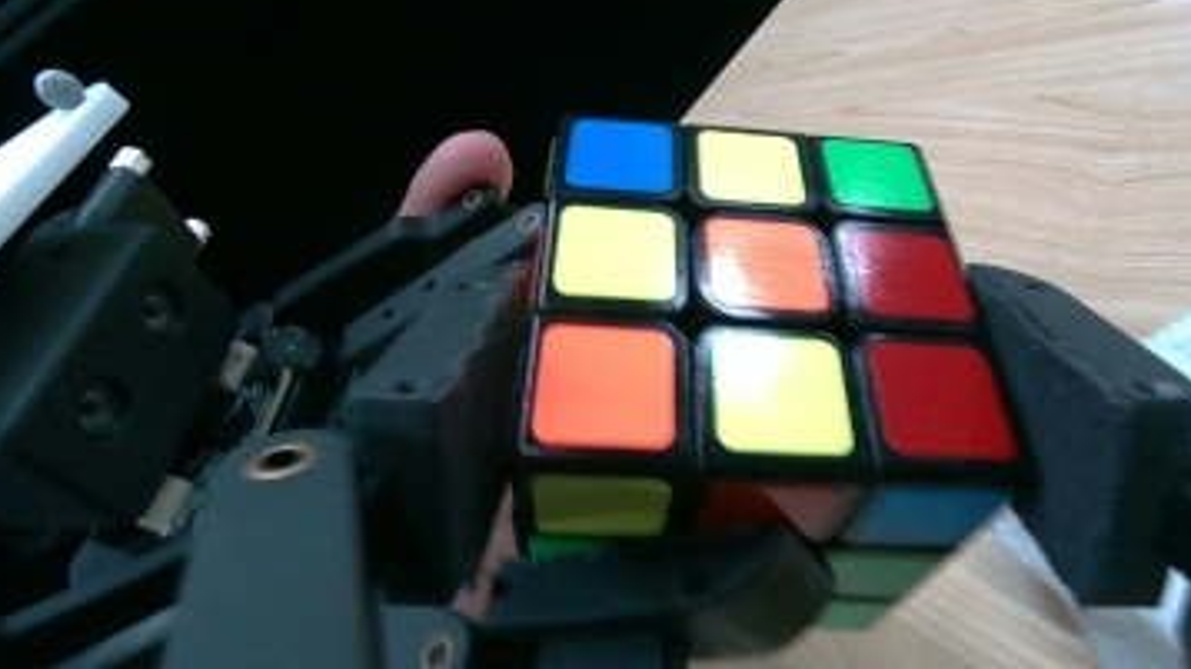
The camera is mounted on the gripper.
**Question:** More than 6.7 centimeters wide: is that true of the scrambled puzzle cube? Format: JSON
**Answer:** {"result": false}

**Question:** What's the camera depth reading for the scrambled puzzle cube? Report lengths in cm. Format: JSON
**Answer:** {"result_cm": 7.8}

